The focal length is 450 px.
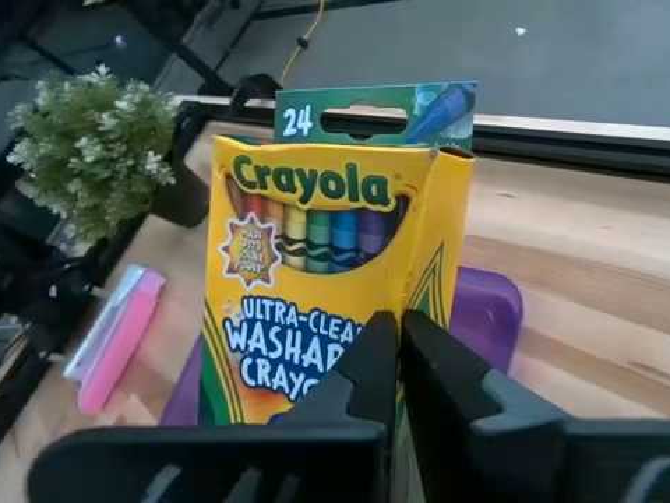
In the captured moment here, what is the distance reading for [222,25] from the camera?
3264 millimetres

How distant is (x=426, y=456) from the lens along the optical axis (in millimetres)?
79

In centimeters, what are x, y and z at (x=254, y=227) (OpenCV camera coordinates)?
(-2.3, -0.7, 13.0)

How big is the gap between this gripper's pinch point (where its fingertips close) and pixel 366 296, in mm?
12

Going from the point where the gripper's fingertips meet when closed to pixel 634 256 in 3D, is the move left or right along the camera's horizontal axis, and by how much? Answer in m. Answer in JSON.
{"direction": "right", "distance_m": 0.175}

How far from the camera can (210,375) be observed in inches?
5.49

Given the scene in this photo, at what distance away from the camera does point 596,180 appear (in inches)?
12.32

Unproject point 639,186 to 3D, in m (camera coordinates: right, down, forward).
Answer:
(0.207, -0.044, 0.294)

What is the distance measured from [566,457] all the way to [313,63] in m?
2.464

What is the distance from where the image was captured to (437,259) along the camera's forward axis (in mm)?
116

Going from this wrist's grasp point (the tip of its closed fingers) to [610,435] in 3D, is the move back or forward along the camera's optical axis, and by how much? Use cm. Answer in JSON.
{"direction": "back", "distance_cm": 7.5}

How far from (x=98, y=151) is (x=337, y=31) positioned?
2121 mm

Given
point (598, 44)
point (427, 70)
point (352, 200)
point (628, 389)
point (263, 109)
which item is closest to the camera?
point (352, 200)

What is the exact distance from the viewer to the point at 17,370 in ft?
2.223

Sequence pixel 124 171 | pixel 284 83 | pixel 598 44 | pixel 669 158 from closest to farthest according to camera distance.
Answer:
pixel 669 158 → pixel 124 171 → pixel 598 44 → pixel 284 83

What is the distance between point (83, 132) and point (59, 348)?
0.348 metres

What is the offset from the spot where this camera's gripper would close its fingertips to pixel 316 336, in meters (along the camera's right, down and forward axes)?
(-0.021, 0.004, 0.013)

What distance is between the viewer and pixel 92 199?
48.6cm

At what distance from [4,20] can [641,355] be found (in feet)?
12.566

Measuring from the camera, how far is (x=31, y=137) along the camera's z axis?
0.480 m

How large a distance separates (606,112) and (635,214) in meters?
1.180

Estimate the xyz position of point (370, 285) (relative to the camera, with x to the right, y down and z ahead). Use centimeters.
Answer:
(0.9, 0.9, 11.3)

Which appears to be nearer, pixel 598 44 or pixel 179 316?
pixel 179 316

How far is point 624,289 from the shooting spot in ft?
0.892

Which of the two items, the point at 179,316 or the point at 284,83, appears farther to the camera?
the point at 284,83

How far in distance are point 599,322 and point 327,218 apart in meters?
0.233

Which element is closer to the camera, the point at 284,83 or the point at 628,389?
the point at 628,389
